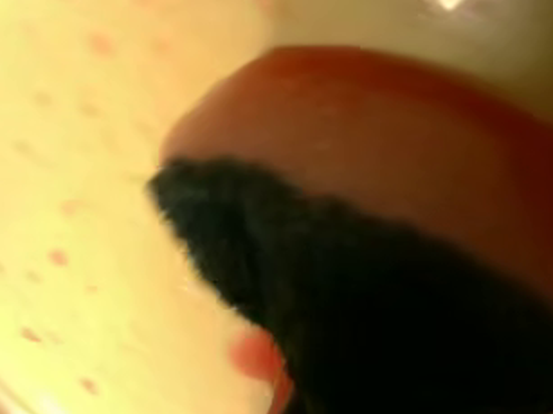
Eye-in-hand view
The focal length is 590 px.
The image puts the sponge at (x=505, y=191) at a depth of 7.7cm.
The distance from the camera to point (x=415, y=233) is 7.9cm.
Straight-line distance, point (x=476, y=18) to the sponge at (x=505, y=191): 2.4cm.
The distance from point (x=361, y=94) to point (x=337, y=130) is 0.6cm.
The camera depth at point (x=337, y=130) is 8.2cm.
